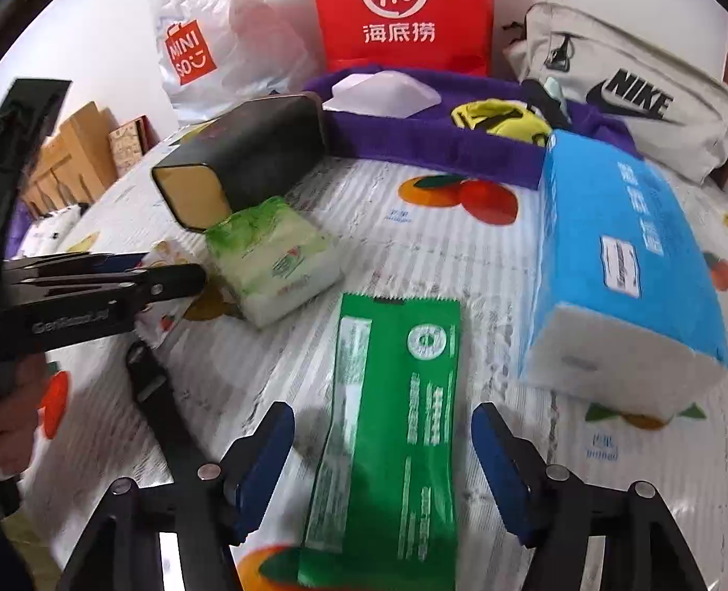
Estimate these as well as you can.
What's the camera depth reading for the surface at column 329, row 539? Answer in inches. ~3.6 inches
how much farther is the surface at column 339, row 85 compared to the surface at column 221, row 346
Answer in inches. ~6.6 inches
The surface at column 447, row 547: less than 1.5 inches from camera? no
